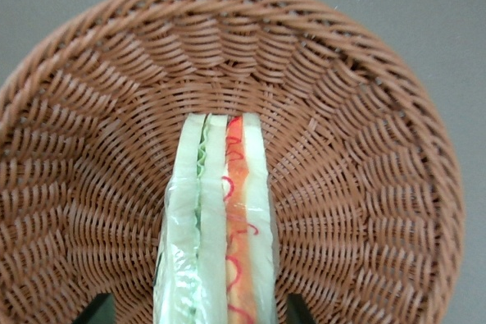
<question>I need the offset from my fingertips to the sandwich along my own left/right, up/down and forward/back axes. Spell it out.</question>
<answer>Right by eight millimetres, then up by twenty-six millimetres, then back by twenty-three millimetres.</answer>
